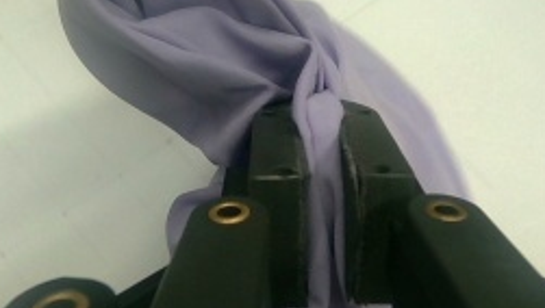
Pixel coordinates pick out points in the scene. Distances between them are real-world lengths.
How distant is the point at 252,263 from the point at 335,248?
3.0 centimetres

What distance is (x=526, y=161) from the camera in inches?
10.84

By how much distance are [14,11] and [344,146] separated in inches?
9.28

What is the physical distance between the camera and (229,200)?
0.082 metres

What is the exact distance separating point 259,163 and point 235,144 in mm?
30

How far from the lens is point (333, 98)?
0.384 ft

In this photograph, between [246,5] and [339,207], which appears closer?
[339,207]

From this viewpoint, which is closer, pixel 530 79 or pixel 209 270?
pixel 209 270

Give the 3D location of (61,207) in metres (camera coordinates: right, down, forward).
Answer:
(-0.095, 0.024, 0.216)

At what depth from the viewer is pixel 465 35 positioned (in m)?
0.314

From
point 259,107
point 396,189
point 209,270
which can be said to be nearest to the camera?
point 209,270

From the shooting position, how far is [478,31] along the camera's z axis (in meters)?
0.319

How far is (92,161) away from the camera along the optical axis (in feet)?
0.749

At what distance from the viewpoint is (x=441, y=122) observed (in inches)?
10.87

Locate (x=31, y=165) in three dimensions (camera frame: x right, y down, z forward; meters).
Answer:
(-0.112, 0.006, 0.222)

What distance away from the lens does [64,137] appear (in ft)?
0.759

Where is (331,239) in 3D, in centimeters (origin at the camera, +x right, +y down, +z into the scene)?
(1.2, 1.7, 9.3)

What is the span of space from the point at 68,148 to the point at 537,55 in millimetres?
301

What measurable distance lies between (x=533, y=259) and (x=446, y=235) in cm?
21.2

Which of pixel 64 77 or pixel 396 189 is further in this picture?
pixel 64 77

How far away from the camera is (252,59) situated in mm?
133

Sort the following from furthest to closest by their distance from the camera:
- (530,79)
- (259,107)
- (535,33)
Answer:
1. (535,33)
2. (530,79)
3. (259,107)

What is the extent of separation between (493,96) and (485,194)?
0.071m
